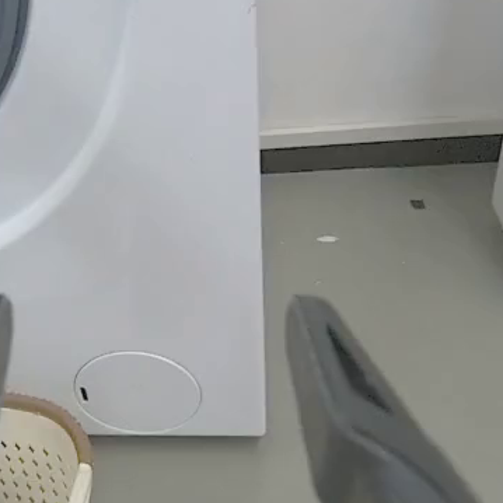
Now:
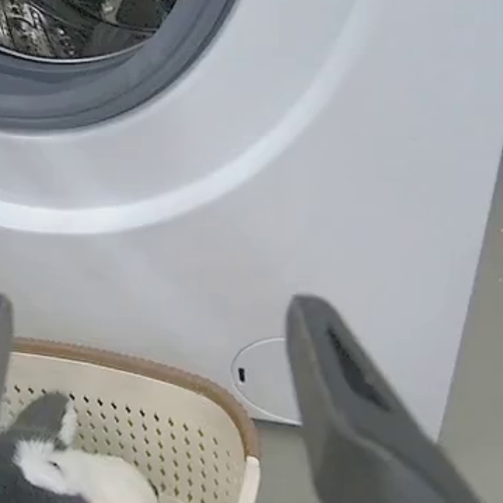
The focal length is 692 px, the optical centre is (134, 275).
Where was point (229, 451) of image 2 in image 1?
[71, 463]
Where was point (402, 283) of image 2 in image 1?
[205, 289]
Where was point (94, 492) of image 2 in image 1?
out of view
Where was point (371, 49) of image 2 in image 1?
[137, 87]
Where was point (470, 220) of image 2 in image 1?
[248, 227]
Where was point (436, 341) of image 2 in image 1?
[244, 338]
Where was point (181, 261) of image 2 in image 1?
[10, 291]
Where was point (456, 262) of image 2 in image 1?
[244, 265]
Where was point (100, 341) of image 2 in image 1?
out of view
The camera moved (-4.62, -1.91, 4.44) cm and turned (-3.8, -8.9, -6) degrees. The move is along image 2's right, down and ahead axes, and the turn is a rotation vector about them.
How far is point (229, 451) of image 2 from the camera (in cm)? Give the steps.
In image 1: (71, 463)
Lens distortion: small
With the camera's turn undone = (71, 463) rotated by (3.8, 8.9, 6) degrees = (162, 412)
Shift in x = 162 - 229 = -67 px
Pixels from centre = 162 - 134 = 28 px
Depth = (focal length * move right - pixels from centre * move ahead) / shift = (692 * (-4.62) - 28 * 4.44) / (-67) = (-3197.04 - 124.32) / (-67) = -3321.36 / (-67) = 49.6 cm
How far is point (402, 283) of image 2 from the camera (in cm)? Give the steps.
In image 1: (205, 289)
Lens distortion: small
With the camera's turn undone = (205, 289) rotated by (3.8, 8.9, 6) degrees = (317, 256)
Shift in x = 317 - 402 = -85 px
Pixels from centre = 317 - 134 = 183 px
Depth = (focal length * move right - pixels from centre * move ahead) / shift = (692 * (-4.62) - 183 * 4.44) / (-85) = (-3197.04 - 812.52) / (-85) = -4009.56 / (-85) = 47.2 cm
